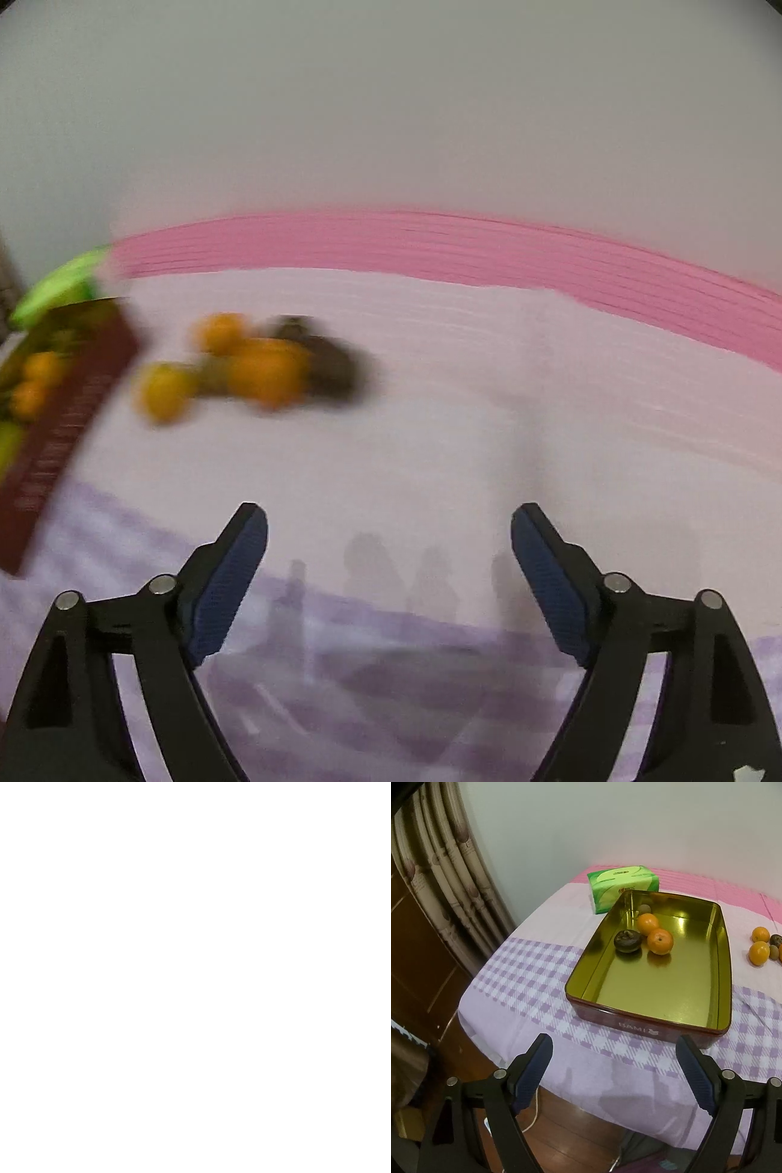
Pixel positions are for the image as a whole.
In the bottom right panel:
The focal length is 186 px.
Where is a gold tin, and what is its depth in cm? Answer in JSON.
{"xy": [724, 974], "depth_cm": 20.7}
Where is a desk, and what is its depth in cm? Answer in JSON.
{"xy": [541, 974], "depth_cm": 27.9}
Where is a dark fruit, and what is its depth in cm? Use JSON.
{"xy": [627, 941], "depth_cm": 26.4}
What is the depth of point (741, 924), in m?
0.298
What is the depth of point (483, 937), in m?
0.856
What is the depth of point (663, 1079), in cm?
17.4
